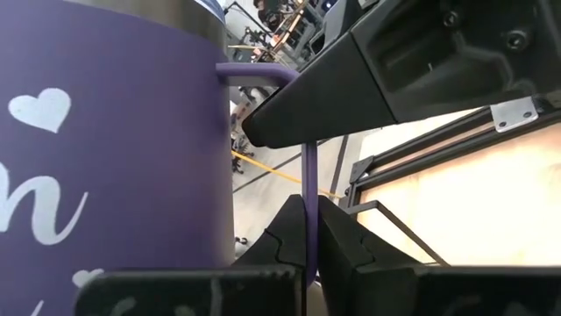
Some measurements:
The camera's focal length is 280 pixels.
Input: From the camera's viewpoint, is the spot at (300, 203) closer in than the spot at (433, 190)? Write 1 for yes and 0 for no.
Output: 1
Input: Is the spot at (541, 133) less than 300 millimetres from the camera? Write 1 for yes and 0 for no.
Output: 0
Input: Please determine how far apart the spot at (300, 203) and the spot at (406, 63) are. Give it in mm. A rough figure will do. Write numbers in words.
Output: Fifty-five millimetres.
